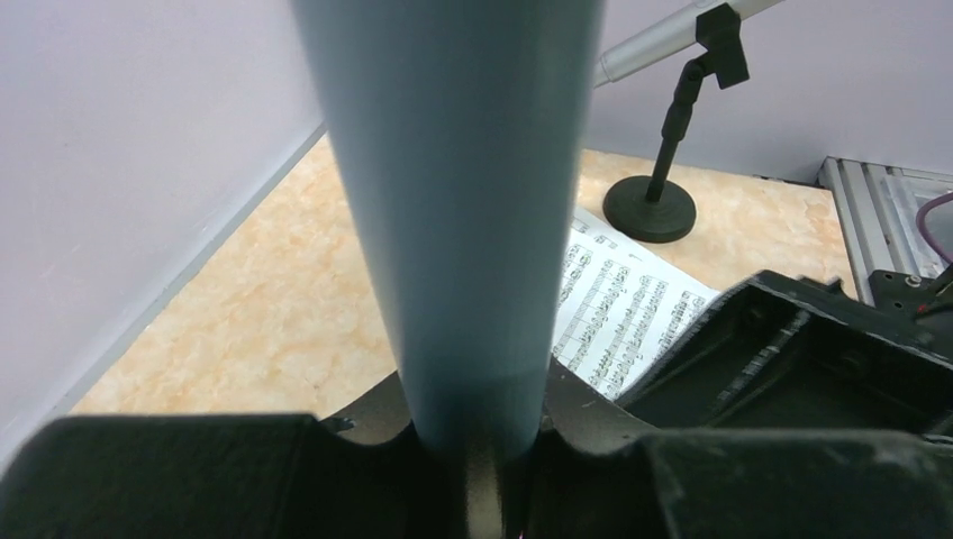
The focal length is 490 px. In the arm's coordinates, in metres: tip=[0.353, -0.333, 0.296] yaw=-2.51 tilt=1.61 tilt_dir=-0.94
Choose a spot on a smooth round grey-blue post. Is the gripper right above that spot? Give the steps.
Smooth round grey-blue post: pixel (454, 79)
Going straight down, the gripper lands: below the image
Gap right in the image ~ 0.004 m
Gap up in the image ~ -0.047 m, after correcting for the viewing angle (in raw pixels, the point is above the landing spot)
Image right, in the arm's axes = (cos(yaw), sin(yaw)) = (cos(-2.51), sin(-2.51)) = (-0.807, -0.590)
Image up, in the arm's axes = (-sin(yaw), cos(yaw)) = (0.590, -0.807)
Move = gap right * image right + gap up * image up = 0.004 * (-0.807, -0.590) + (-0.047) * (0.590, -0.807) = (-0.031, 0.036) m
Target = tip + move = (0.353, -0.333) + (-0.031, 0.036) = (0.322, -0.297) m
Distance to move = sqrt((-0.031)**2 + 0.036**2) = 0.048 m
Lined up (within 0.02 m)? 0.048 >= 0.02, so no
